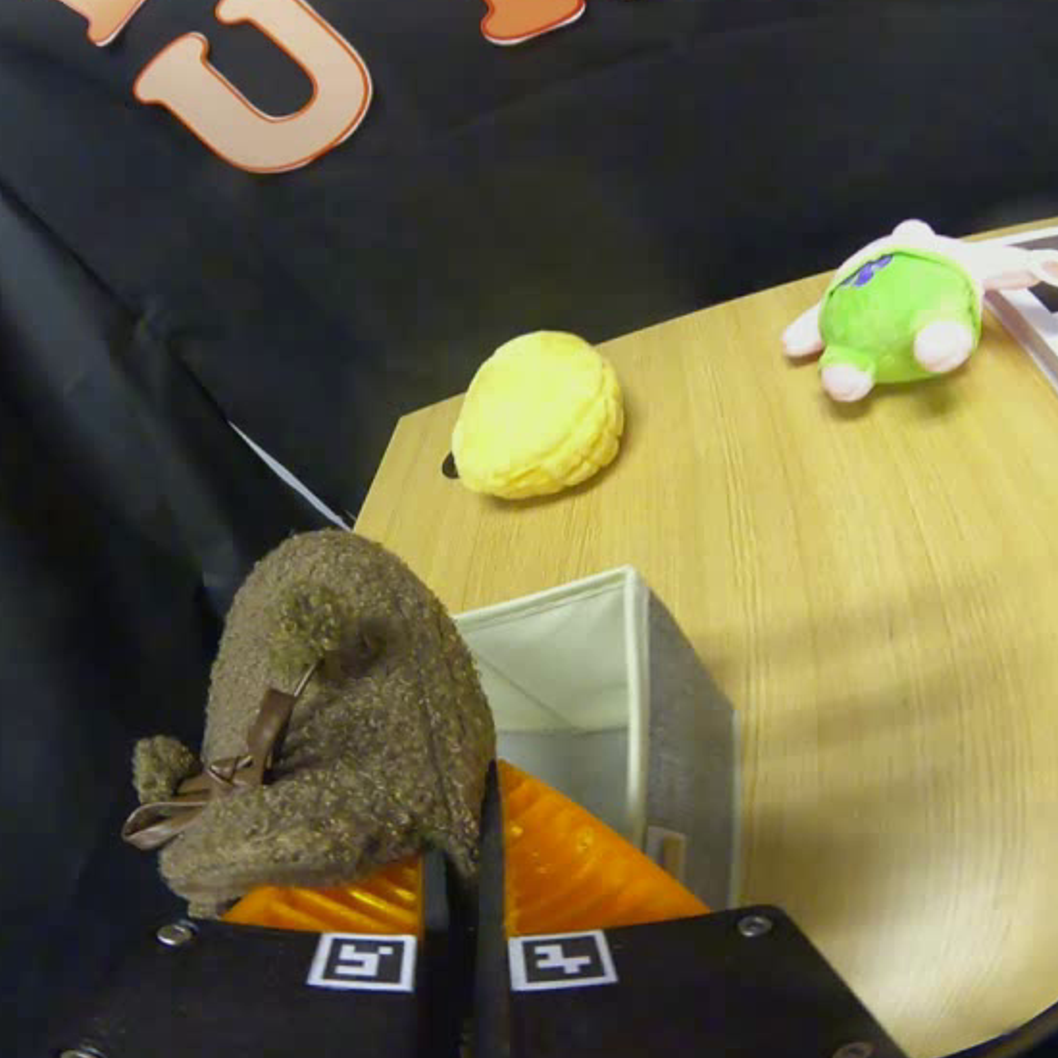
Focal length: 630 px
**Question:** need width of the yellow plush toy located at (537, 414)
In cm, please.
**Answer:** It measures about 14.3 cm.

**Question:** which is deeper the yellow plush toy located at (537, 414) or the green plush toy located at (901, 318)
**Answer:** The yellow plush toy is deeper.

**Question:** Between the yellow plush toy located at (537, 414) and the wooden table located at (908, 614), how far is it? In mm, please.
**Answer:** Close to 325 mm.

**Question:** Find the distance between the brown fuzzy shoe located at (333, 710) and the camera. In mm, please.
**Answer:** 124 mm.

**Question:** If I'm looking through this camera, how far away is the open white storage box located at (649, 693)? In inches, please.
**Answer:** It's roughly 7.7 in from the lens.

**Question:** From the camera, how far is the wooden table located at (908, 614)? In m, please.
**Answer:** I'd estimate 0.300 m.

